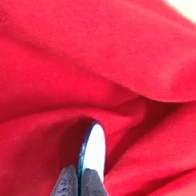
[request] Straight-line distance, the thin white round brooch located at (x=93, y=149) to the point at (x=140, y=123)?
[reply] ~1.5 inches
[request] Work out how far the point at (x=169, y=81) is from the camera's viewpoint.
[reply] ~5.5 inches
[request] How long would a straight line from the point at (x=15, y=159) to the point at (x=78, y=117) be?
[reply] ~1.4 inches
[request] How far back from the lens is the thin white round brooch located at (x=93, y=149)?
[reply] ~6.2 inches
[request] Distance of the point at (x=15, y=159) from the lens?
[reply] ~5.7 inches
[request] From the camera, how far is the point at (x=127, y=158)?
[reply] ~7.1 inches
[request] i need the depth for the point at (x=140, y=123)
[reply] ~7.3 inches
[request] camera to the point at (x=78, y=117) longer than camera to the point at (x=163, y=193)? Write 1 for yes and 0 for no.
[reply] 0
